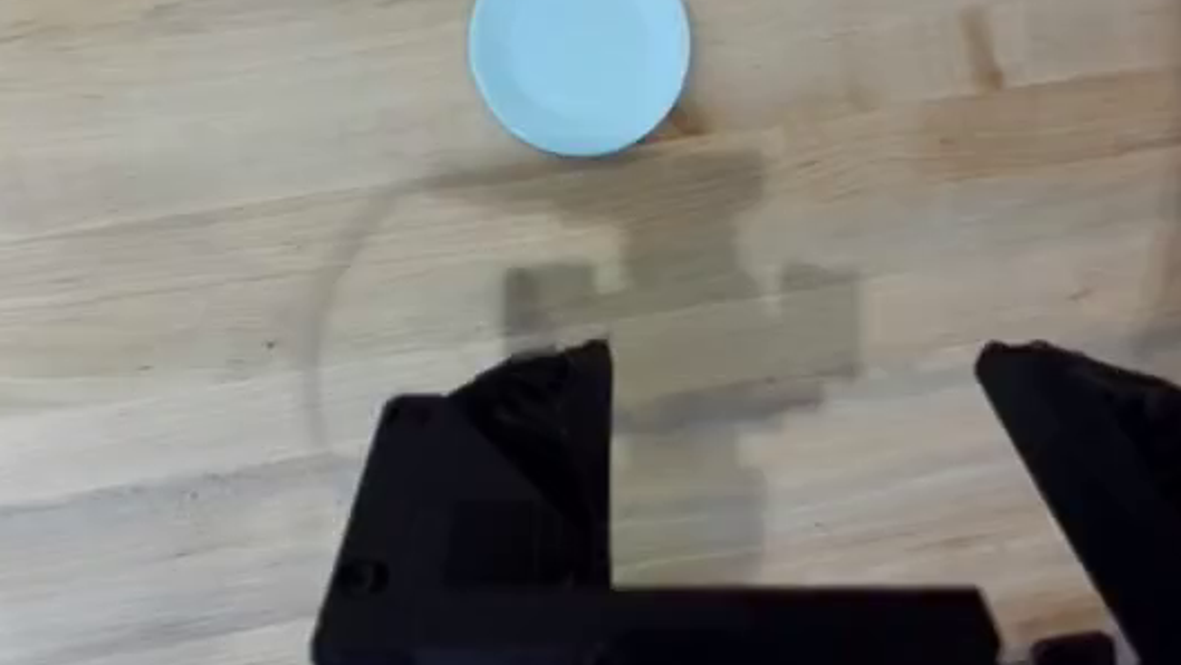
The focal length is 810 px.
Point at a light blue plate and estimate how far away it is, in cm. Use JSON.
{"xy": [581, 18], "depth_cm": 42.5}
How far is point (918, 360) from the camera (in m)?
0.456
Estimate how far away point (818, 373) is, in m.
0.454
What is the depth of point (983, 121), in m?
0.446
